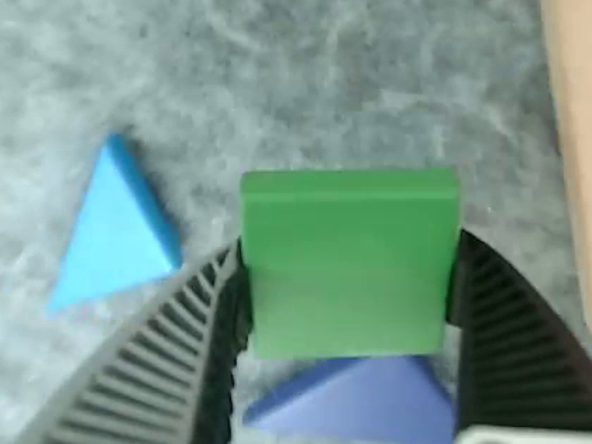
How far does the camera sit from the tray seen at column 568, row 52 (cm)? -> Estimated at 11.9 cm.
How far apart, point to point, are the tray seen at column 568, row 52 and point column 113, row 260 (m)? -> It comes to 0.105 m.
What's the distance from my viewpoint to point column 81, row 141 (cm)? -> I'd estimate 13.9 cm.
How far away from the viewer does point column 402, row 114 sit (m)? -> That's 0.134 m.
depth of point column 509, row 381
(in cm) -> Its depth is about 8.8 cm.
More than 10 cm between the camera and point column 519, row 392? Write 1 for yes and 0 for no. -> 0
